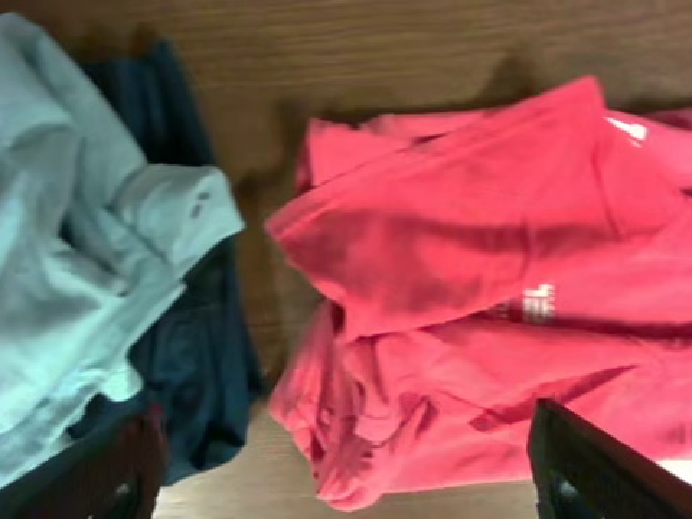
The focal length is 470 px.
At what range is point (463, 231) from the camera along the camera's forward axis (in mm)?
269

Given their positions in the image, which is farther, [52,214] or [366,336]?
[366,336]

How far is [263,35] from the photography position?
27.9cm

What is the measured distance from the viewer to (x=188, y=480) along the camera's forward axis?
0.324 metres

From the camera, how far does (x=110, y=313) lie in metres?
0.194

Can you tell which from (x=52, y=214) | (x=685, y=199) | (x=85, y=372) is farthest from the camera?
(x=685, y=199)

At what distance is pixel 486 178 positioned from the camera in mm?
268

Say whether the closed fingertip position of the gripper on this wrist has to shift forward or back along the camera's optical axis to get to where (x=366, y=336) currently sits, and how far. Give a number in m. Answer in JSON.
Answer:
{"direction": "forward", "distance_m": 0.154}

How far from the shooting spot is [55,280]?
0.648ft

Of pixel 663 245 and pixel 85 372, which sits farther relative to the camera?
pixel 663 245

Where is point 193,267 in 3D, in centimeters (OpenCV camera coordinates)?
(-8.6, 0.4, 26.5)

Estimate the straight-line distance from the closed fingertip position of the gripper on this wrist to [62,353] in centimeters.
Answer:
16.1

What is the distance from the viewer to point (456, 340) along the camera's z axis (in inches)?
10.18

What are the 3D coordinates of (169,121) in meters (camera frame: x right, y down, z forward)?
(-0.101, -0.079, 0.269)

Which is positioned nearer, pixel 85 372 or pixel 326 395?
pixel 85 372

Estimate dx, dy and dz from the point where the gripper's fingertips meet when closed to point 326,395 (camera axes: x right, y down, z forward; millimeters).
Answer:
(-12, 52, 201)

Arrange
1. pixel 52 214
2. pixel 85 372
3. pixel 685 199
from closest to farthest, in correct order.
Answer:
pixel 52 214
pixel 85 372
pixel 685 199

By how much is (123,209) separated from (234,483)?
0.207 m

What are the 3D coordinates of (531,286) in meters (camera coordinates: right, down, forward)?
(0.104, 0.015, 0.261)

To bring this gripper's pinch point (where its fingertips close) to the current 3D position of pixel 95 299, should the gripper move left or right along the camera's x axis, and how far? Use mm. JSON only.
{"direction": "left", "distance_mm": 102}

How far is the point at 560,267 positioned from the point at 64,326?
0.248 m

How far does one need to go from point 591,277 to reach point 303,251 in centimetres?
17.8

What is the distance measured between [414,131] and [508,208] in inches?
2.74

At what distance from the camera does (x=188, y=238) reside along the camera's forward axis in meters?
0.227

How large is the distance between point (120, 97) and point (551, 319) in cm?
28.0

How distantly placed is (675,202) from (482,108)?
125 mm

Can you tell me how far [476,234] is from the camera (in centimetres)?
26.8
